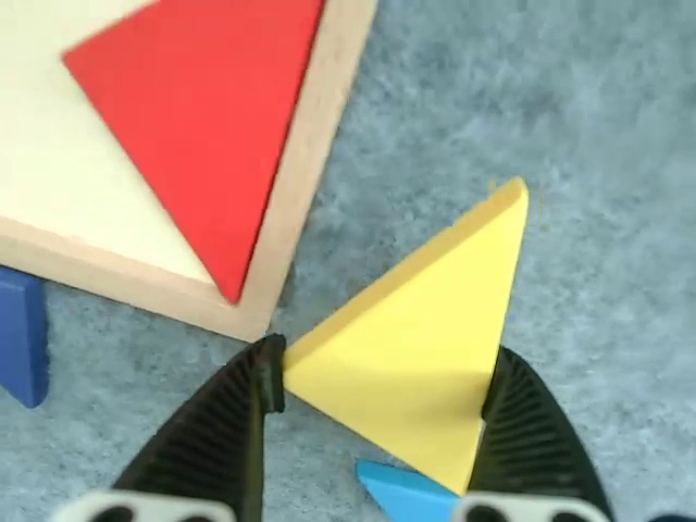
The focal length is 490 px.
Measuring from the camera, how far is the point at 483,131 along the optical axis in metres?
0.12

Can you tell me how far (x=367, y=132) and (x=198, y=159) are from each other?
40mm

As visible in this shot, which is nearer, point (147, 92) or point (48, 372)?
point (147, 92)

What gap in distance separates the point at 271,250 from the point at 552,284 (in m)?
0.08

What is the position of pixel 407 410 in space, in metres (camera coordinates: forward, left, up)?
(0.119, -0.011, -0.036)

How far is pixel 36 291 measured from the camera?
13.9 centimetres

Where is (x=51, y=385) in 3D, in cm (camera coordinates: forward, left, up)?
(16.1, 10.1, -4.0)

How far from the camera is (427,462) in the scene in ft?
0.42

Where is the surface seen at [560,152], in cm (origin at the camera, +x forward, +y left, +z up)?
(11.9, -4.8, 2.6)

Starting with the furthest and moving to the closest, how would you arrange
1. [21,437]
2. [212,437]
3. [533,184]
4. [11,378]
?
[21,437] → [11,378] → [533,184] → [212,437]

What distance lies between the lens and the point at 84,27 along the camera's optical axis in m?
0.11

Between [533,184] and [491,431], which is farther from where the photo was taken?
[533,184]

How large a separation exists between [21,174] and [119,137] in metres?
0.04

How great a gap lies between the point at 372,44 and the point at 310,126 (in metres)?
0.02

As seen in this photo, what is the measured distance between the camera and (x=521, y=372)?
0.11m

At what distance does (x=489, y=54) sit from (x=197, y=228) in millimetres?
80

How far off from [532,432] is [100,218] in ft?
0.38

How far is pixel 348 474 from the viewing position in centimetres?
17.2

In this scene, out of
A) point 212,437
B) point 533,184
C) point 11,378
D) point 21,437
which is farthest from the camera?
point 21,437

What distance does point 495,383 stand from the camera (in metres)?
0.11

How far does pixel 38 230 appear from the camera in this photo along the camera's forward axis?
13.1cm

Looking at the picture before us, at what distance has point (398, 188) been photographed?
0.409 ft

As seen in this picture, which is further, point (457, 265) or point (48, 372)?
point (48, 372)
